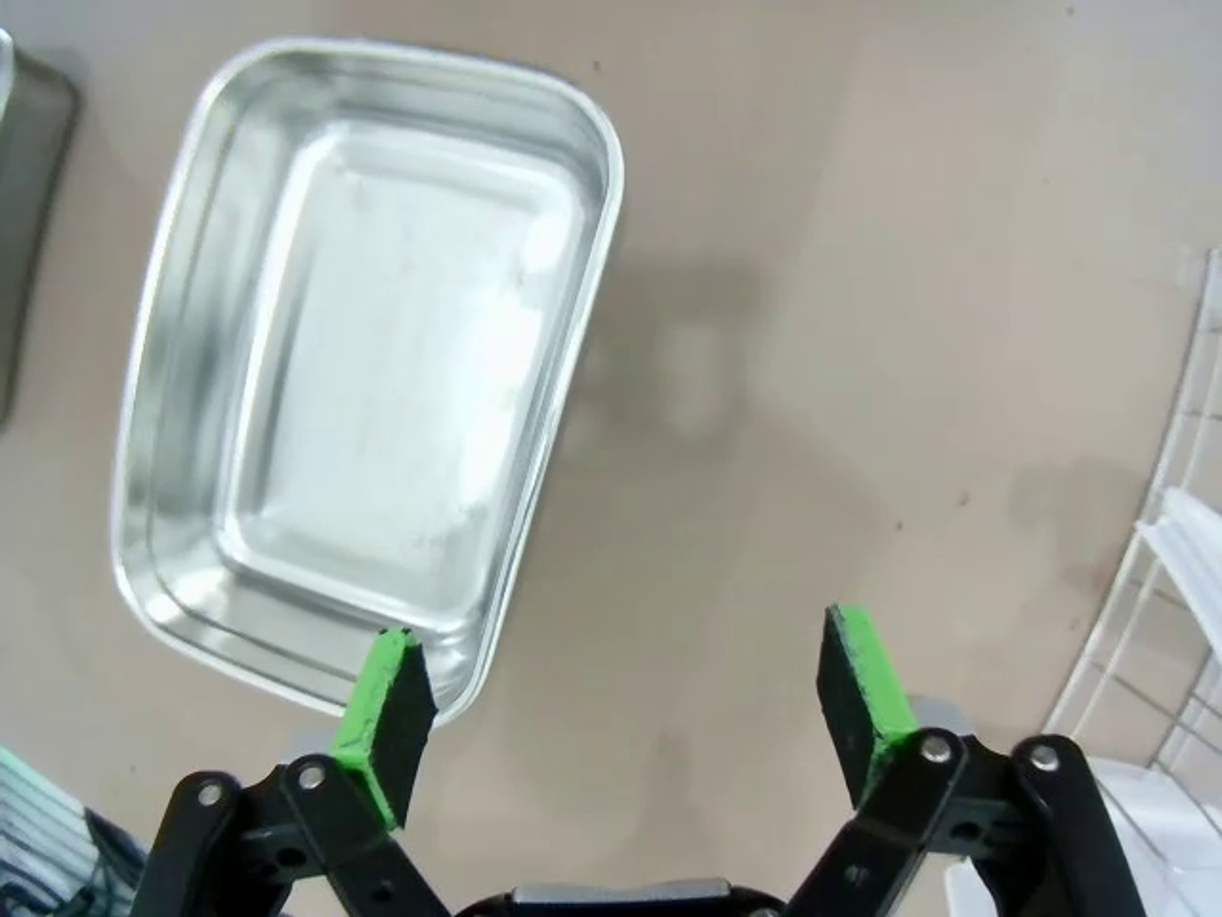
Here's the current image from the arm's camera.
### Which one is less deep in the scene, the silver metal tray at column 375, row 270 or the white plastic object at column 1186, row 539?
The white plastic object, I think.

